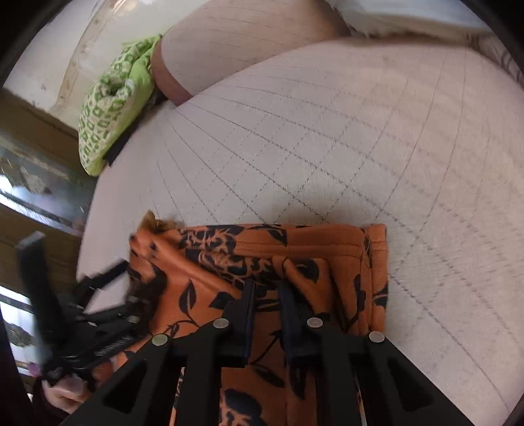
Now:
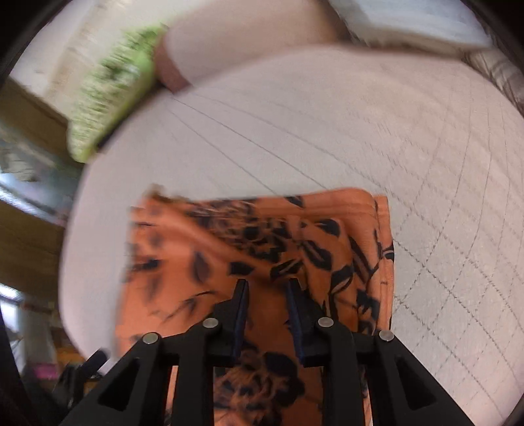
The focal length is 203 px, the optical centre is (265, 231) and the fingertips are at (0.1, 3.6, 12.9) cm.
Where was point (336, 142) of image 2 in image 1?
[332, 155]
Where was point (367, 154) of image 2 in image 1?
[367, 169]
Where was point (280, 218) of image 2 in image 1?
[264, 259]
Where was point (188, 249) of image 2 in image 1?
[178, 279]
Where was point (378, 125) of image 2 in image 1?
[380, 131]
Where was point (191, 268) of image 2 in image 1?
[180, 295]
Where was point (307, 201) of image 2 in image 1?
[292, 237]
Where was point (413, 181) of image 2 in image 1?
[422, 200]
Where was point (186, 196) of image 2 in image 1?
[179, 220]
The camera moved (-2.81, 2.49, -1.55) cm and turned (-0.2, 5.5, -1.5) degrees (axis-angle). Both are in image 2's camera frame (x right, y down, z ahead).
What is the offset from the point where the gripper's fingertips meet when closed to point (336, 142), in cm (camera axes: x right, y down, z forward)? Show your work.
Same point in image 1: (332, 155)
Lens distortion: too large to triangulate
Estimated depth ≈ 18.4 cm
Right of the camera ≈ 7.3 cm
Down from the camera ≈ -9.1 cm
From the fingertips = (right, down, depth) - fingertips = (7.3, -9.1, 18.4) - (0.1, 3.6, 12.9) = (7.2, -12.7, 5.5) cm
Is that point where the fingertips would close? no
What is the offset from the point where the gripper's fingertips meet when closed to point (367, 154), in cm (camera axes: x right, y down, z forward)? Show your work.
Same point in image 1: (367, 169)
Lens distortion: too large to triangulate
Estimated depth ≈ 16.7 cm
Right of the camera ≈ 9.8 cm
Down from the camera ≈ -7.3 cm
From the fingertips = (right, down, depth) - fingertips = (9.8, -7.3, 16.7) - (0.1, 3.6, 12.9) = (9.7, -10.9, 3.8) cm
Is that point where the fingertips would close? no
